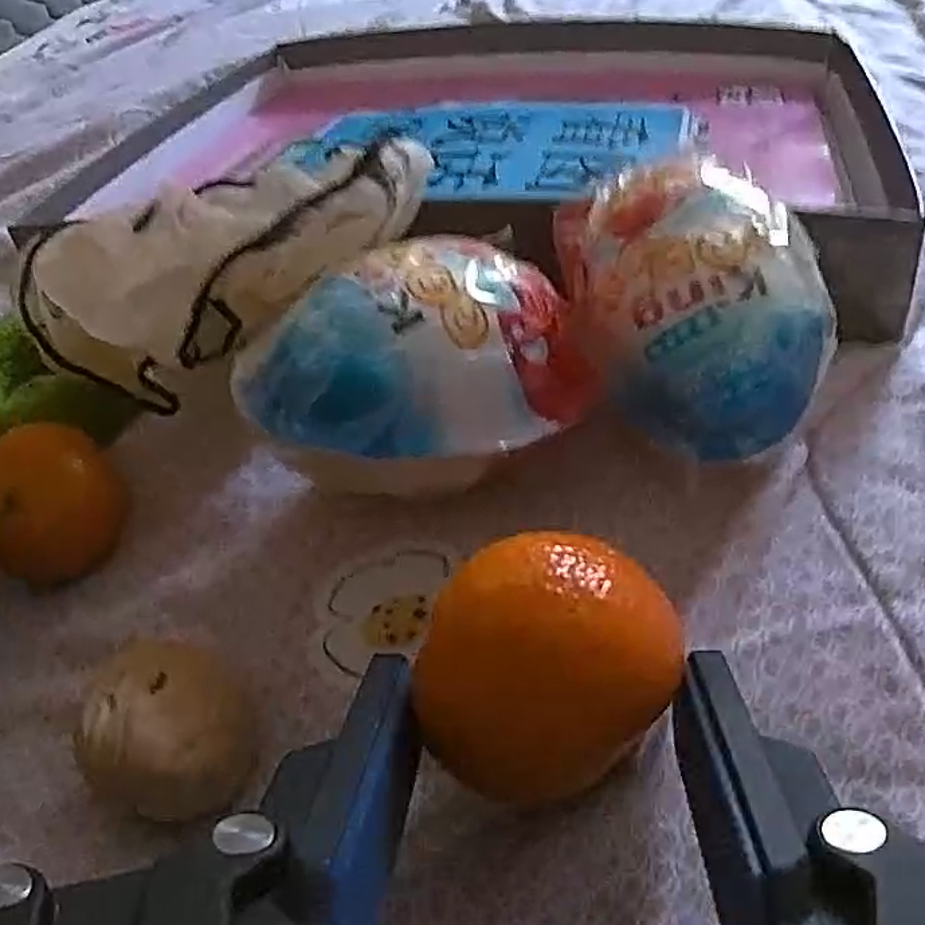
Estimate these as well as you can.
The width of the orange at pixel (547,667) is 3.3 centimetres.
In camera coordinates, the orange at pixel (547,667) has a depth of 9.9 centimetres.
